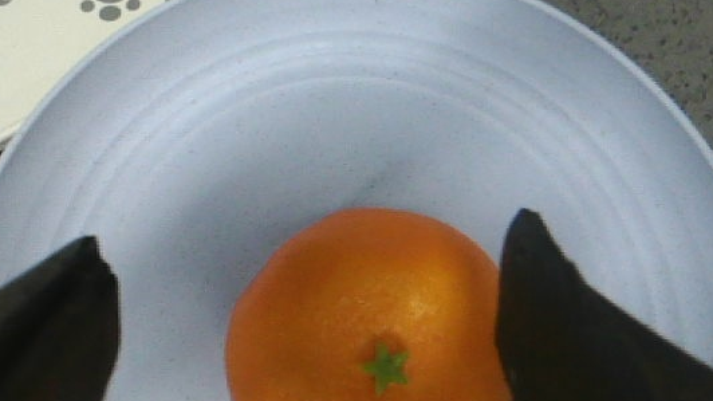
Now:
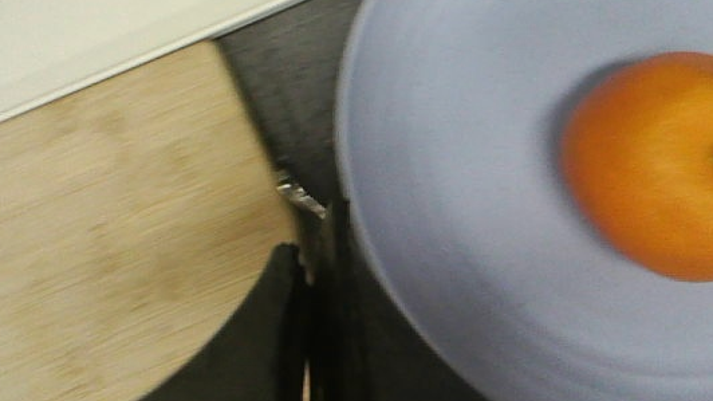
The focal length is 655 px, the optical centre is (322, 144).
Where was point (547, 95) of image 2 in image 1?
[251, 261]
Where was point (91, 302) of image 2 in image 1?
out of view
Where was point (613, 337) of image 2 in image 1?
out of view
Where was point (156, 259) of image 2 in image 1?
out of view
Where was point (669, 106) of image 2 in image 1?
[311, 301]
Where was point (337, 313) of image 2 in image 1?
on the gripper
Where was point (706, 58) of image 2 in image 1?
[371, 221]
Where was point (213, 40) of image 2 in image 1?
out of view
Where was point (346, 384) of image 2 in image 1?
on the gripper
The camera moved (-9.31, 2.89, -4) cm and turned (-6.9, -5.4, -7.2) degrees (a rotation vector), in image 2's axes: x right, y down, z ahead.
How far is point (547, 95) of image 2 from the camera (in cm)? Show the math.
In image 1: (251, 261)
Lens distortion: small
Without the rotation = (251, 261) rotated by (6.9, 5.4, 7.2) degrees = (305, 175)
Disparity in x = 305 - 547 = -242 px
Pixels from centre = 305 - 322 = -17 px
Depth = (focal length * move right - pixels from centre * move ahead) / disparity = (655 * (-9.31) - (-17) * (-4)) / (-242) = (-6098.05 - 68) / (-242) = -6166.05 / (-242) = 25.5 cm
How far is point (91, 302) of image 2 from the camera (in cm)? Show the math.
In image 1: out of view, so can't triangulate
Estimated depth ≈ 24.1 cm
